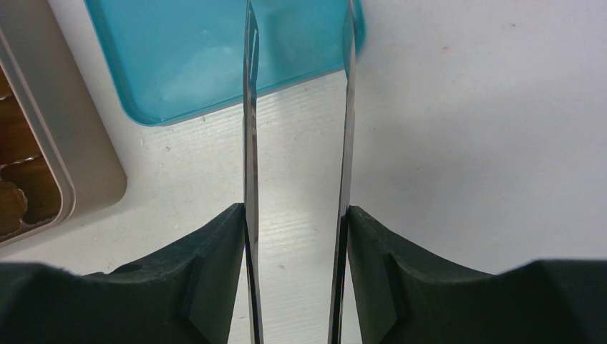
To look directly at the teal tray at column 171, row 41, should a person facing the camera head-on turn left or right?
Answer:
right
If something struck the teal tray at column 171, row 41 on its left as seen in the photo, would the teal tray at column 171, row 41 move toward the middle or the edge of the frame?
Answer:
the middle
